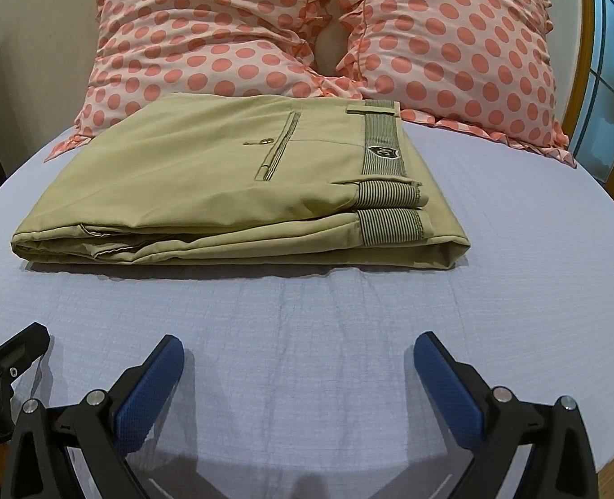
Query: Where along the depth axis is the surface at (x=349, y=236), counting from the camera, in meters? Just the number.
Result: 0.132
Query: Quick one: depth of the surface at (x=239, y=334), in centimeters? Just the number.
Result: 11.6
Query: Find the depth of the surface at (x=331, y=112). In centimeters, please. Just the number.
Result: 25.4
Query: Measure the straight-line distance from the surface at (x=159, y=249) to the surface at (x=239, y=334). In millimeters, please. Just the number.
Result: 63
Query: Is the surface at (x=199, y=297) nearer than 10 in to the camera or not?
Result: Yes
